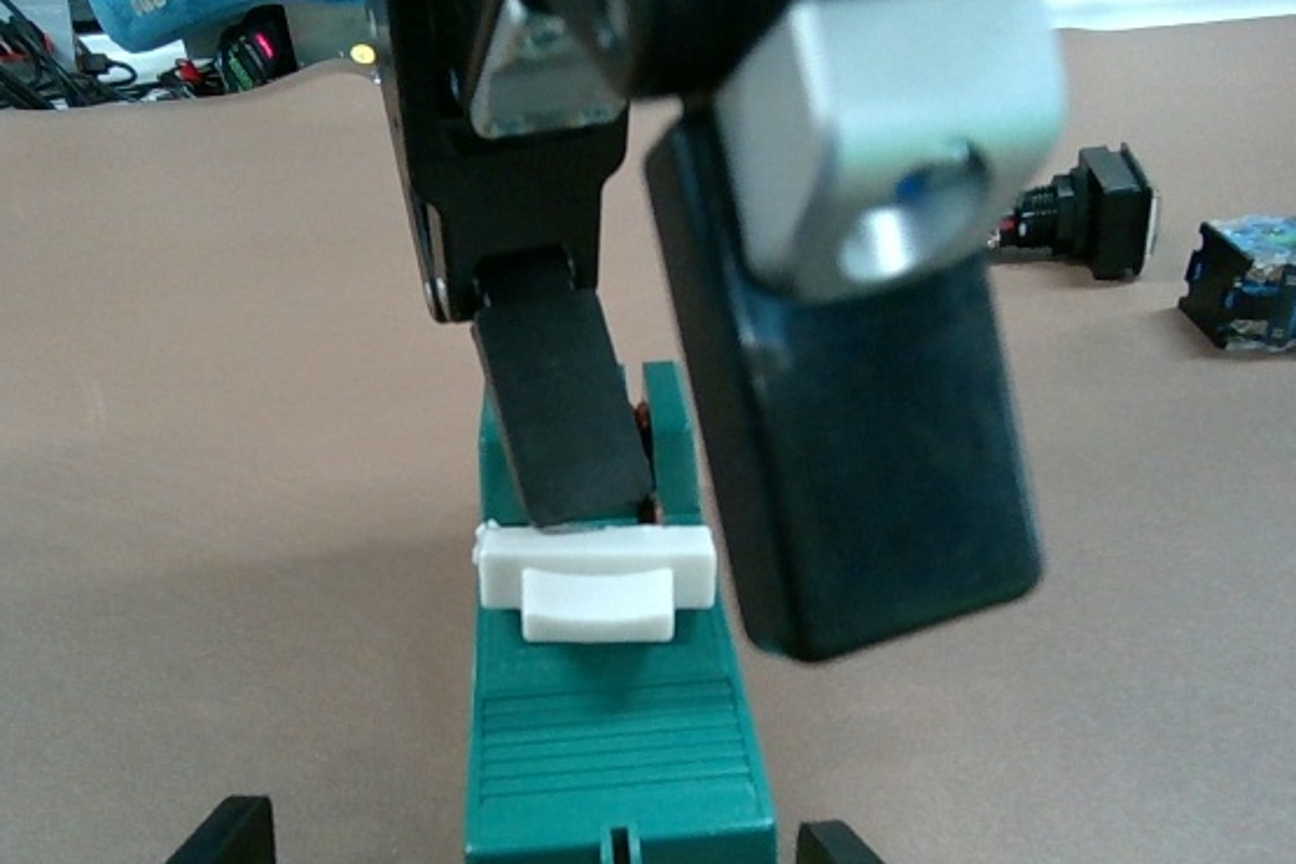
Sweeping your gaze up the frame from its lower edge, which would you notice first, the white lever at (x=596, y=587) or the dark-green ribbed block at (x=610, y=734)?
[A] the white lever
[B] the dark-green ribbed block
-> B
Turn the image a quarter turn anticlockwise: which of the dark-green ribbed block at (x=610, y=734) or the white lever at (x=596, y=587) is then nearer the right-hand edge?
[A] the white lever
[B] the dark-green ribbed block
-> B
